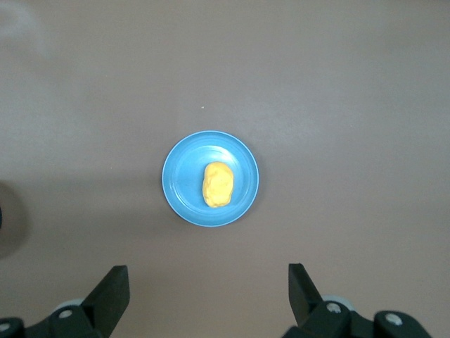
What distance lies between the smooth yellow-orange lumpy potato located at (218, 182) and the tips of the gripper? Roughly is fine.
The distance separating the smooth yellow-orange lumpy potato located at (218, 182) from the fingertips is 37 cm.
